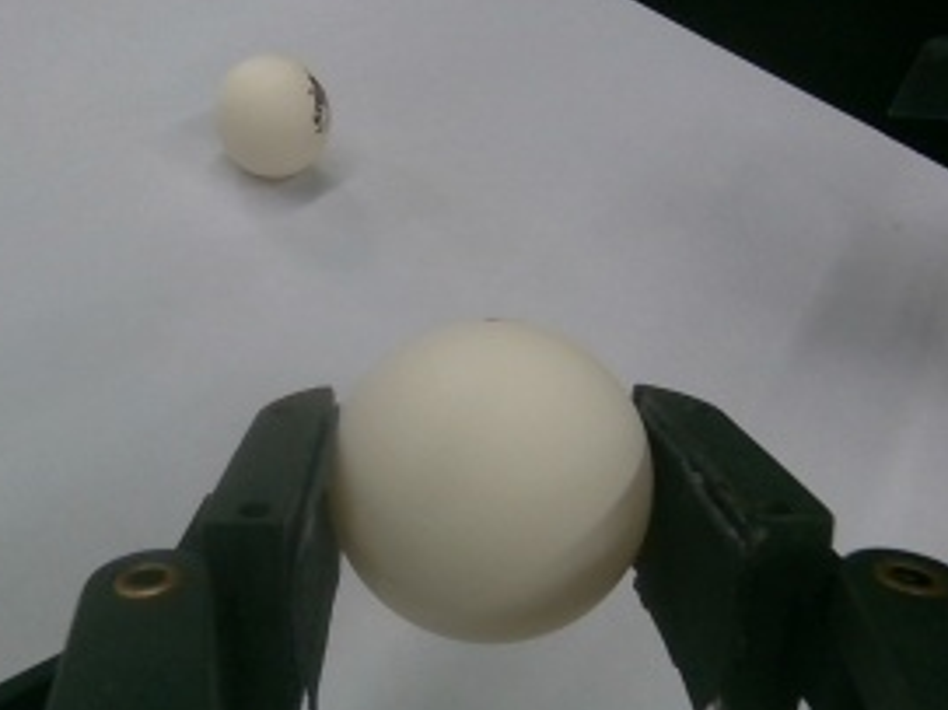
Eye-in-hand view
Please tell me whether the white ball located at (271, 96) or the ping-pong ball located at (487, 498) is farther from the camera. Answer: white ball
